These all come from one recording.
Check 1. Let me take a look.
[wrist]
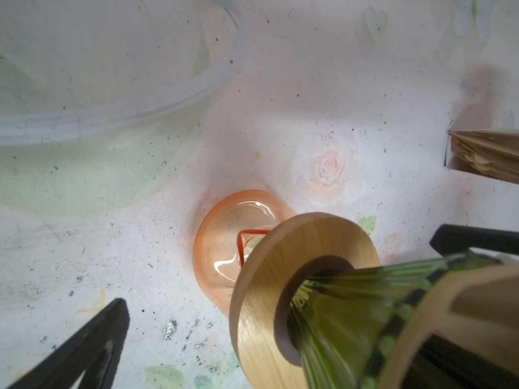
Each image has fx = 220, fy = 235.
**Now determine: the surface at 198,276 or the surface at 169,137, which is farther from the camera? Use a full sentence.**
Between the surface at 198,276 and the surface at 169,137, the more distant from the lens is the surface at 198,276.

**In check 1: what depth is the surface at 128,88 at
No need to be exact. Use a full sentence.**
The surface at 128,88 has a depth from the camera of 15cm.

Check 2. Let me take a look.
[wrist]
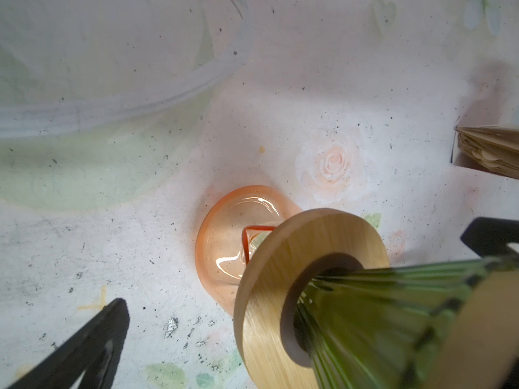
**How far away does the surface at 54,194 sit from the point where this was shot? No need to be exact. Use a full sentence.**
The distance from the camera to the surface at 54,194 is 14cm.

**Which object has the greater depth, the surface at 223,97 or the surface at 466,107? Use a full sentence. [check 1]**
Seen from the camera, of the surface at 223,97 and the surface at 466,107 the further one is the surface at 466,107.

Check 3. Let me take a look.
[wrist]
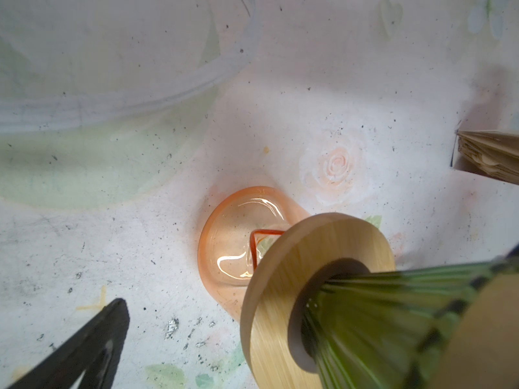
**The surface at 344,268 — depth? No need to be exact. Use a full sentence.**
The estimated depth of the surface at 344,268 from the camera is 12cm.

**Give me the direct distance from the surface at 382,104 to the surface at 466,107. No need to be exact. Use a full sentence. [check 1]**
The 3D distance between the surface at 382,104 and the surface at 466,107 comes to 17cm.

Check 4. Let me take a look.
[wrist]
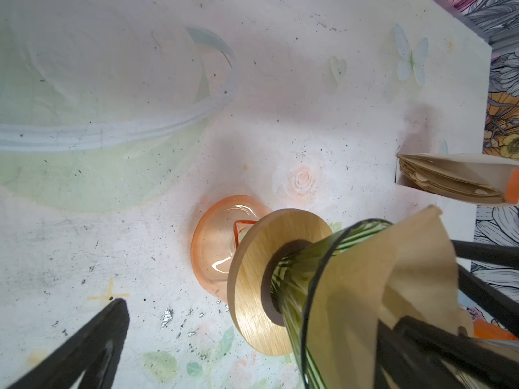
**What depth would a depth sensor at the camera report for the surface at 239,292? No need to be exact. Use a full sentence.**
The distance between the camera and the surface at 239,292 comes out to 14cm.

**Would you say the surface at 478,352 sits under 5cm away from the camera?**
no

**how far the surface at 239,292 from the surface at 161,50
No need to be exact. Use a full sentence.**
The direct distance between the surface at 239,292 and the surface at 161,50 works out to 21cm.

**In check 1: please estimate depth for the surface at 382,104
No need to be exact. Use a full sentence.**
The surface at 382,104 has a depth from the camera of 27cm.

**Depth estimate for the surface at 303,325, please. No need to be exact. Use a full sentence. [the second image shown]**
The range from the camera to the surface at 303,325 is 11cm.

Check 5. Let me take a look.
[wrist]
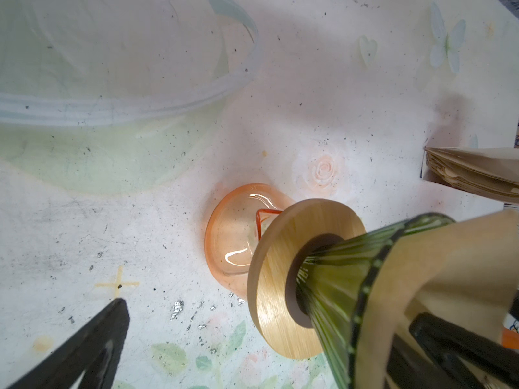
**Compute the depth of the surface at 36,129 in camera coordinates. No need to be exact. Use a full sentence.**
The image puts the surface at 36,129 at a depth of 14cm.

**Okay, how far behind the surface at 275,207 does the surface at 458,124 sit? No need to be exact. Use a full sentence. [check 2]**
The surface at 458,124 sits deeper in the scene than the surface at 275,207, by 12cm.

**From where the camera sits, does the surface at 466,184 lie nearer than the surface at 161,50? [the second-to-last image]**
no

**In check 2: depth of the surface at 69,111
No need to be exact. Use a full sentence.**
The camera sees the surface at 69,111 at a depth of 13cm.

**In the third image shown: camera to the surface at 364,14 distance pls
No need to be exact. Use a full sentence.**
The distance from the camera to the surface at 364,14 is 23cm.

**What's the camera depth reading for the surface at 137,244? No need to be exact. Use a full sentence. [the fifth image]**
Seen from the camera, the surface at 137,244 lies at a depth of 18cm.

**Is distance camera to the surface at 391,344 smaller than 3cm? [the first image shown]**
no

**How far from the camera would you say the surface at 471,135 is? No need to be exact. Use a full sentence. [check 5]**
The distance between the lens and the surface at 471,135 is 45cm.

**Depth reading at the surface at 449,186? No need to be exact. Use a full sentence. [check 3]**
Judging by eye, the surface at 449,186 is 35cm from the camera.

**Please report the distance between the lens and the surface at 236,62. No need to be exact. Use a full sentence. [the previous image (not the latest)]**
The distance from the camera to the surface at 236,62 is 23cm.

